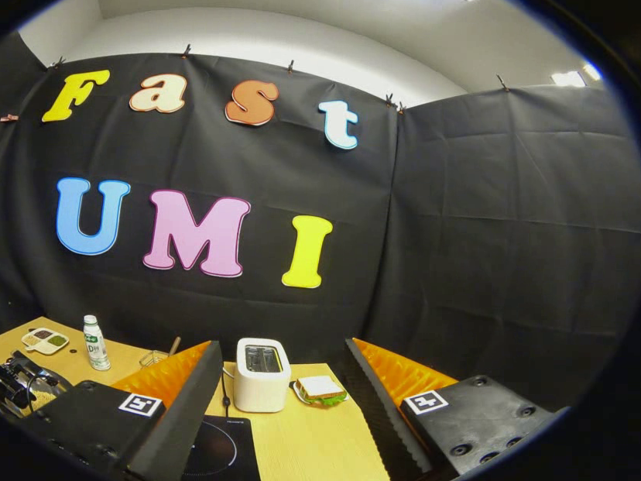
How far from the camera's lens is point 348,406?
0.572 m

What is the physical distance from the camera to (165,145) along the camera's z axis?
753 millimetres

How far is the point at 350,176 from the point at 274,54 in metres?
0.944

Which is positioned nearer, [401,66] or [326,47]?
[326,47]

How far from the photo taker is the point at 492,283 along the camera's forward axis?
792 mm

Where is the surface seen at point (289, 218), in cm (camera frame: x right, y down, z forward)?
(-12.0, -10.1, 97.4)

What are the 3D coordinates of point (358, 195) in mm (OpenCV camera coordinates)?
(182, -233, 1125)

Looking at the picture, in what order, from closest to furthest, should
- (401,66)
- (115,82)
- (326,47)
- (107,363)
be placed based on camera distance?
(107,363) → (115,82) → (326,47) → (401,66)

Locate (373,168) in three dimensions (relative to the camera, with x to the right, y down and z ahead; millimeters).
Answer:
(274, -402, 1175)

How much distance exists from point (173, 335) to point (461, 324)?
3.763ft

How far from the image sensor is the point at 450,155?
3.362 ft

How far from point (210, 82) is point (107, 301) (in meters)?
1.155

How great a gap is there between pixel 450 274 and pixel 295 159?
2.802 feet

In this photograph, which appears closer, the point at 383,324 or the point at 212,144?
the point at 212,144

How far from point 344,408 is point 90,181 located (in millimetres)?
1216

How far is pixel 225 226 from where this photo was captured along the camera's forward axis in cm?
86.2

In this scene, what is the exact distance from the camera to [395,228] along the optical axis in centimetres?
118.8

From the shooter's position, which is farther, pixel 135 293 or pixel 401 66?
pixel 401 66

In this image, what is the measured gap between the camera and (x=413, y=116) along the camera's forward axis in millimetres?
1222

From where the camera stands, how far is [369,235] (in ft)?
3.775

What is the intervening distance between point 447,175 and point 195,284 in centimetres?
120.8

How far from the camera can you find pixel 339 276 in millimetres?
1081

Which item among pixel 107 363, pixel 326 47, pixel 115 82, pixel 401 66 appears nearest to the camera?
pixel 107 363
